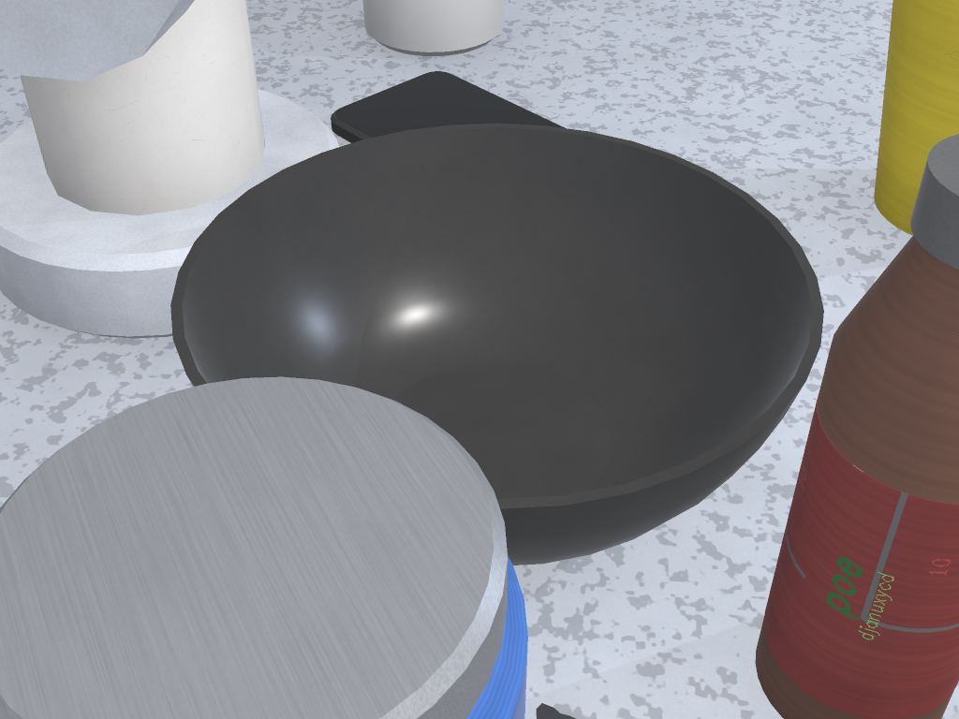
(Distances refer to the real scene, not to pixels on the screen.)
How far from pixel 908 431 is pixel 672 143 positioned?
311 millimetres

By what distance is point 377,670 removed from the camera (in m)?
0.145

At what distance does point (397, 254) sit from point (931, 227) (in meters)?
0.214

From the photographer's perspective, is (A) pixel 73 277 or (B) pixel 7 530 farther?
(A) pixel 73 277

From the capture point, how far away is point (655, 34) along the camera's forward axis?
0.594m

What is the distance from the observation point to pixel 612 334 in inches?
14.87

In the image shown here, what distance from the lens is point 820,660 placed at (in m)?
0.260

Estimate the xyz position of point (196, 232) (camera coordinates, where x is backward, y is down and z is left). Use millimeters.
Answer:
(-386, -43, 95)

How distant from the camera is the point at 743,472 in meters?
0.346

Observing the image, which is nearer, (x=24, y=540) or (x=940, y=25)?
(x=24, y=540)

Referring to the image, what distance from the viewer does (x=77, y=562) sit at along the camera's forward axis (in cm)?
15.9

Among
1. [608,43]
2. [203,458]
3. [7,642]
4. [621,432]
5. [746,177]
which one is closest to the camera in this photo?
[7,642]

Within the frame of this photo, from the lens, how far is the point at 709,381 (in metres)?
0.345

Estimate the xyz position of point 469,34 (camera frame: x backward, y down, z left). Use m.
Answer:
(-0.567, -0.161, 0.005)

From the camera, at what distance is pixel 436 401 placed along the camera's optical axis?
14.40 inches

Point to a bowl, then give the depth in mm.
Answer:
(522, 313), 389 mm

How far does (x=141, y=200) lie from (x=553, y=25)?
0.288m

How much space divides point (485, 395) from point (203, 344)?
0.096 metres
